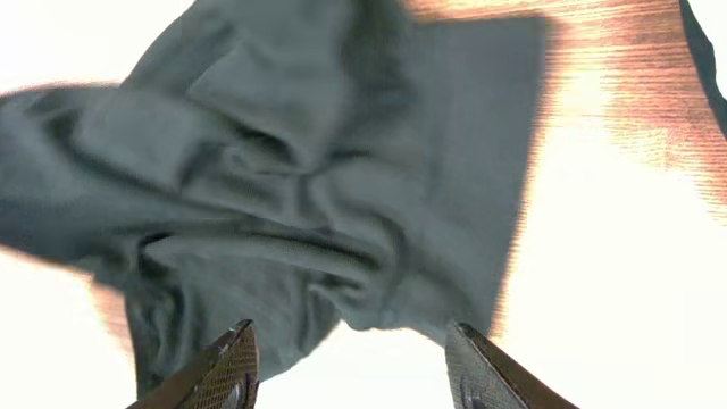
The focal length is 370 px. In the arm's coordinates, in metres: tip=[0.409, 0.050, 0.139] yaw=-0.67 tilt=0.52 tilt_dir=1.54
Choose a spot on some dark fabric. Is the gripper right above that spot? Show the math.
Dark fabric: pixel (700, 46)
Spot straight below the gripper: (438, 252)
Offset right in the picture ≈ 0.126 m
Offset up in the picture ≈ 0.109 m
Picture right, in the arm's axes = (cos(yaw), sin(yaw)) = (cos(-0.67), sin(-0.67)) = (0.784, -0.621)
Picture up, in the arm's axes = (-sin(yaw), cos(yaw)) = (0.621, 0.784)
Move = offset right × picture right + offset up × picture up = 0.126 × (0.784, -0.621) + 0.109 × (0.621, 0.784) = (0.166, 0.007) m
New position = tip + move = (0.409, 0.050) + (0.166, 0.007) = (0.575, 0.057) m
Distance to move = √(0.166² + 0.007²) = 0.166 m
Lined up (within 0.02 m)? 0.166 ≥ 0.02, so no
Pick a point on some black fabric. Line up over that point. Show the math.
Black fabric: pixel (276, 186)
Spot straight below the gripper: (438, 252)
Offset right in the picture ≈ -0.125 m
Offset up in the picture ≈ 0.043 m
Picture right, in the arm's axes = (cos(yaw), sin(yaw)) = (cos(-0.67), sin(-0.67)) = (0.784, -0.621)
Picture up, in the arm's axes = (-sin(yaw), cos(yaw)) = (0.621, 0.784)
Move = offset right × picture right + offset up × picture up = -0.125 × (0.784, -0.621) + 0.043 × (0.621, 0.784) = (-0.071, 0.111) m
New position = tip + move = (0.409, 0.050) + (-0.071, 0.111) = (0.338, 0.161) m
Distance to move = √((-0.071)² + 0.111²) = 0.132 m
Lined up already (within 0.02 m)? 0.132 ≥ 0.02, so no
